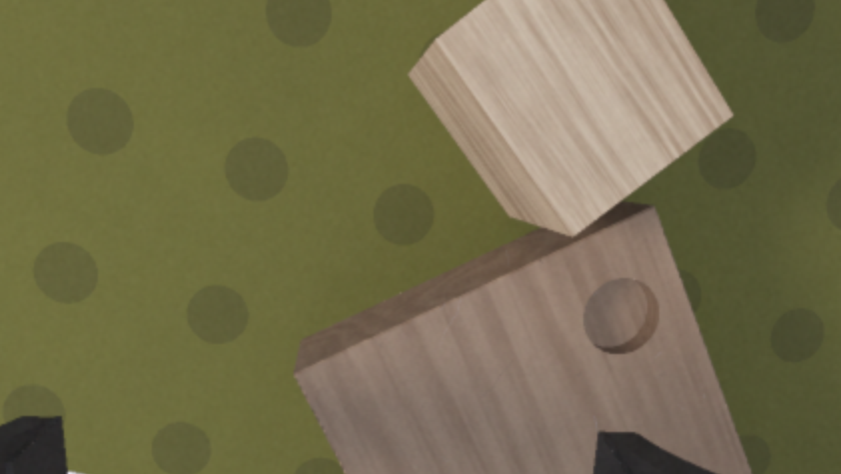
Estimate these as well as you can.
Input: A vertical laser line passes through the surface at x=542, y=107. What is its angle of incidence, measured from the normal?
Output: 0 deg
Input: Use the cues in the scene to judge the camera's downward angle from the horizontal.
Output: 81 deg
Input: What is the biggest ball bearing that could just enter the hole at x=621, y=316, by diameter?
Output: 2 cm
